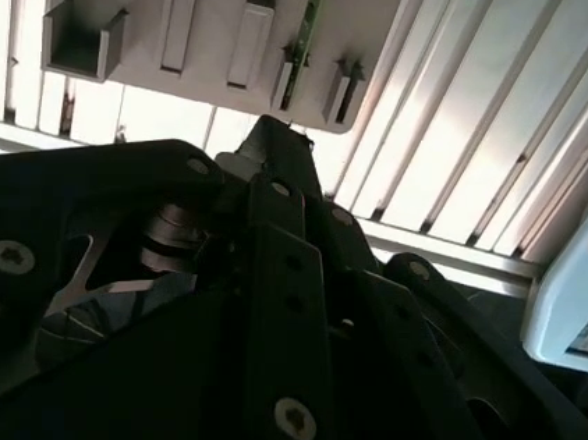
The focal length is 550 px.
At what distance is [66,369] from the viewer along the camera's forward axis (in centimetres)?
6.6

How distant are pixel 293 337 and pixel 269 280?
1.2 centimetres

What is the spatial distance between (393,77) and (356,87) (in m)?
0.04

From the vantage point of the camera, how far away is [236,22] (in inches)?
13.02

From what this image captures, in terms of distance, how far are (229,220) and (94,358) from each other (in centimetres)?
5.1

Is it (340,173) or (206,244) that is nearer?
(206,244)

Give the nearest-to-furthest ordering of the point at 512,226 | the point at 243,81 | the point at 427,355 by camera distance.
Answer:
the point at 427,355 → the point at 243,81 → the point at 512,226

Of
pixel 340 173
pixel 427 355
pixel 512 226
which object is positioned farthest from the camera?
pixel 512 226

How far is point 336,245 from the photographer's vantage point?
122 millimetres

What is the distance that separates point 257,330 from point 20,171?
0.05 meters

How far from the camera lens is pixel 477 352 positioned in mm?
112

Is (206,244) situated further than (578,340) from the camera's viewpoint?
No

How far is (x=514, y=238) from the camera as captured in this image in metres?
0.45

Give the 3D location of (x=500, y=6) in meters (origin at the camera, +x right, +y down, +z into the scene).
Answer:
(0.126, -0.130, 0.339)

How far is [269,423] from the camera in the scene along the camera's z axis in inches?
2.61

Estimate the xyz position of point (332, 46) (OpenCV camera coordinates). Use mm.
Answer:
(24, -109, 343)

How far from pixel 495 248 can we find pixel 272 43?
0.24m

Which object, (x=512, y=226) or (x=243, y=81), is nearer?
(x=243, y=81)

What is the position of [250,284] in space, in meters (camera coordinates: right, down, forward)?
(-0.007, 0.010, 0.089)

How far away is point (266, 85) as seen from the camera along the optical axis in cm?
35.4

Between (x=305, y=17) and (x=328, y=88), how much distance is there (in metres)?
0.05

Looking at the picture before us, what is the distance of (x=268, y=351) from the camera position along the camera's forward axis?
0.250 feet

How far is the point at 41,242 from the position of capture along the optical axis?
0.253 ft
